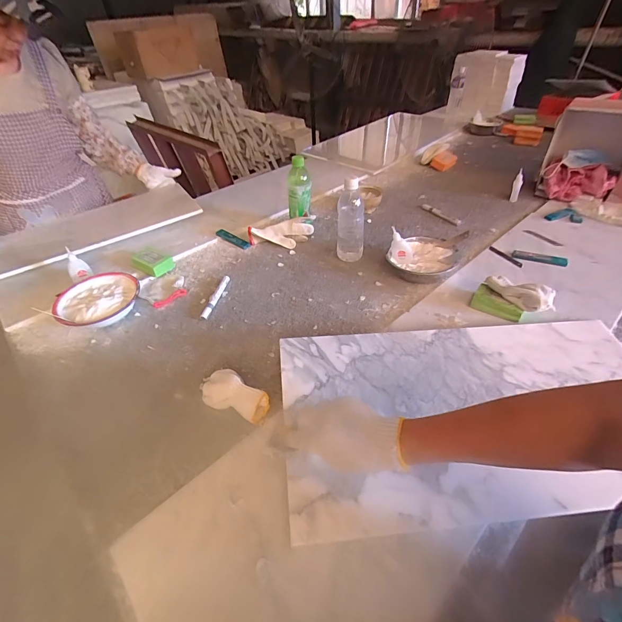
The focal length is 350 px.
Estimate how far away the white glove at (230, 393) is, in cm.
57.4
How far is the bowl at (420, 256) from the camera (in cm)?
83.4
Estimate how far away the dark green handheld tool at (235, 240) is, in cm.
97.3
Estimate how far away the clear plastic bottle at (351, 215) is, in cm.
83.7
